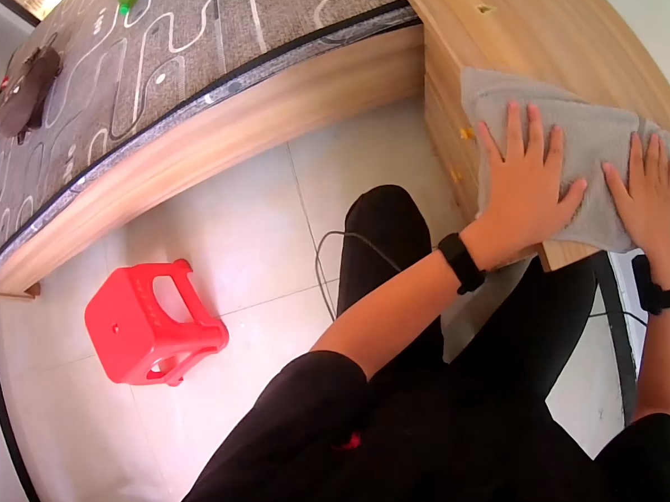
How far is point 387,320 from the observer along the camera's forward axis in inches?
13.37

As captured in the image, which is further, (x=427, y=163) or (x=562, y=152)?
(x=427, y=163)

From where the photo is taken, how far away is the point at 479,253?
307 mm

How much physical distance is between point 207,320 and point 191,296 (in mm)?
79

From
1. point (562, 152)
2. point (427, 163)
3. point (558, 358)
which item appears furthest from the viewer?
point (427, 163)

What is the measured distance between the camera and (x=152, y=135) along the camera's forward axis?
571 millimetres

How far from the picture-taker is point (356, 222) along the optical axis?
58.3 cm

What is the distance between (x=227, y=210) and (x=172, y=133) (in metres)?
0.353

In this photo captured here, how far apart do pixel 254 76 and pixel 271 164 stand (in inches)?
16.68

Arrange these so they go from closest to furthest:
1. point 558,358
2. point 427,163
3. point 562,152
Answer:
point 562,152, point 558,358, point 427,163

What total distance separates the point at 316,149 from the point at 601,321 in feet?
2.950

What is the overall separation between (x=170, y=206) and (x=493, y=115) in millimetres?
983

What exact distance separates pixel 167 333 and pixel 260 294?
0.895 feet

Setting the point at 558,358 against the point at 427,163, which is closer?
the point at 558,358

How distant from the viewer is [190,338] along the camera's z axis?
842 mm

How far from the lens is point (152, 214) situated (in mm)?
1027

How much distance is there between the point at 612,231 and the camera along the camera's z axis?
0.288 m

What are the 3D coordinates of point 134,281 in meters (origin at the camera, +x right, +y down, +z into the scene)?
(-0.491, 0.073, 0.734)

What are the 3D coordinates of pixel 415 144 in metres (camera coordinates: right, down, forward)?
(0.228, -0.307, 0.933)

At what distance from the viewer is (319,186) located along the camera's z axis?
36.69 inches

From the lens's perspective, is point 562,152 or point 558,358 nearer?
point 562,152

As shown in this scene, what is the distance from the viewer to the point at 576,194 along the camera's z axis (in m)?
0.296

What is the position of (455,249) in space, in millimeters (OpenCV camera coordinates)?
(115, -2, 316)
